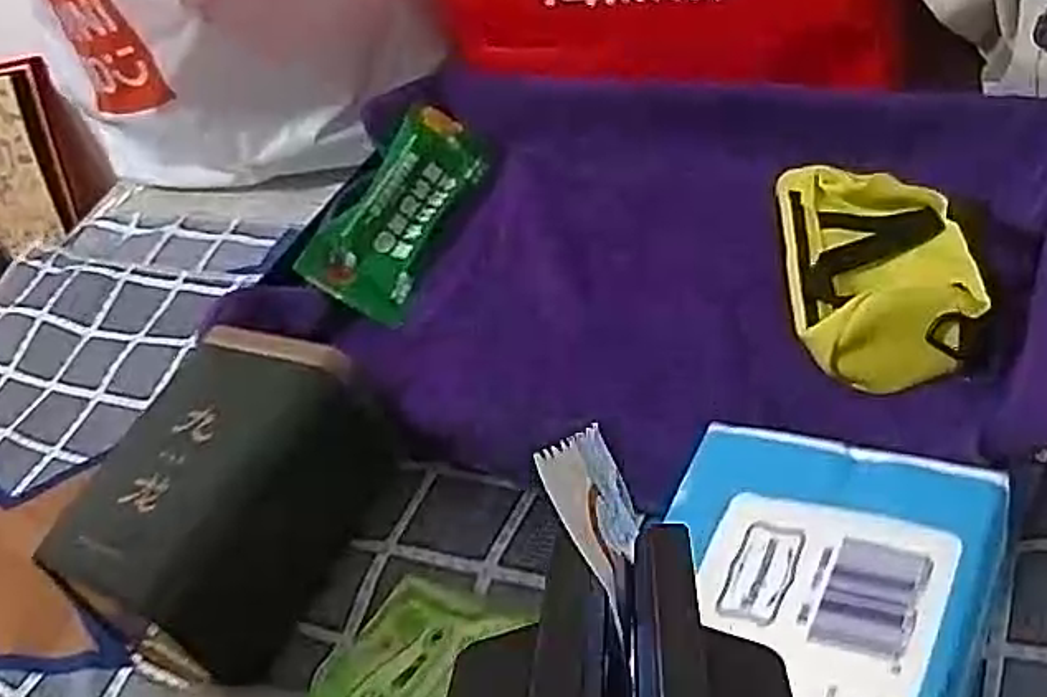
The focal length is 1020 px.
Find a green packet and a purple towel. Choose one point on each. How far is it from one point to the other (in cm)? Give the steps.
Green packet: at (400, 210), depth ≈ 47.8 cm
Purple towel: at (679, 260), depth ≈ 43.4 cm
Offset across the image ≈ 13.3 cm
Depth offset = 47.8 - 43.4 = 4.4 cm
Straight-line distance = √(offset across the image² + depth offset²) = √(13.3² + 4.4²) = 14.0 cm
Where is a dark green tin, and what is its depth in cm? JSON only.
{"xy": [235, 509], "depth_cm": 31.1}
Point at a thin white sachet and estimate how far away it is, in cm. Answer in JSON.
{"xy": [582, 484], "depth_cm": 12.4}
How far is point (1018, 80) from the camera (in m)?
0.413
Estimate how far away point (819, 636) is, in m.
0.234
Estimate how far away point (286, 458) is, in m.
0.328
